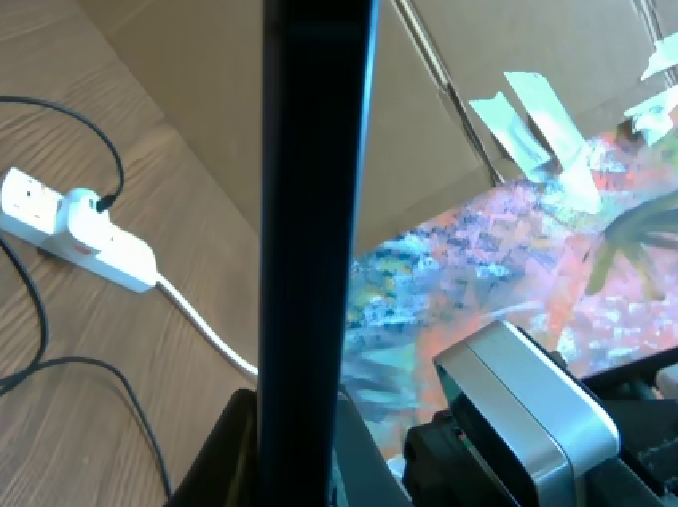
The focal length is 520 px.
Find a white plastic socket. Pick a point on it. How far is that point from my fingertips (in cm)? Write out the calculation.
Where the fingertips would meet: pixel (265, 415), depth ≈ 9.5 cm
White plastic socket: pixel (48, 217), depth ≈ 50.6 cm
Ahead = object depth - fingertip depth = 50.6 - 9.5 = 41.1 cm
Right of the fingertips ≈ -21.7 cm
Down from the fingertips ≈ -4.8 cm
Straight-line distance = √(ahead² + right² + down²) = √(41.1² + (-21.7)² + (-4.8)²) = 46.7 cm
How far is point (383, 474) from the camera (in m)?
0.062
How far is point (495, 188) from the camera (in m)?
0.973
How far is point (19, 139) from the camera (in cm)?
56.4
